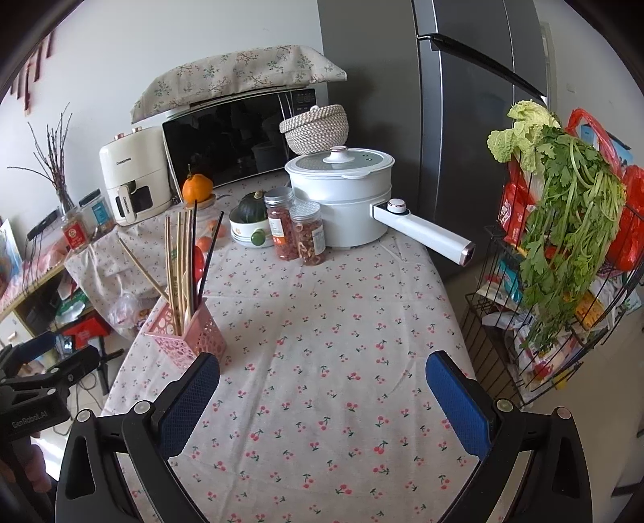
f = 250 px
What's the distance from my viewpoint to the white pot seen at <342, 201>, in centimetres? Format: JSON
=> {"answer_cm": 44.8}
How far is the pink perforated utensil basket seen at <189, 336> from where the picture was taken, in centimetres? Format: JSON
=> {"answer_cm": 27.5}
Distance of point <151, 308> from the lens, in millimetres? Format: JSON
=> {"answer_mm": 706}
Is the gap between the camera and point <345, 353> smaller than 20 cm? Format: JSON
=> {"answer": false}
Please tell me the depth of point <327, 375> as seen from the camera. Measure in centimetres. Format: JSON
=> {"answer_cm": 32.1}
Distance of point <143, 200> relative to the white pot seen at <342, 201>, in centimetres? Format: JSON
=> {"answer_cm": 61.3}
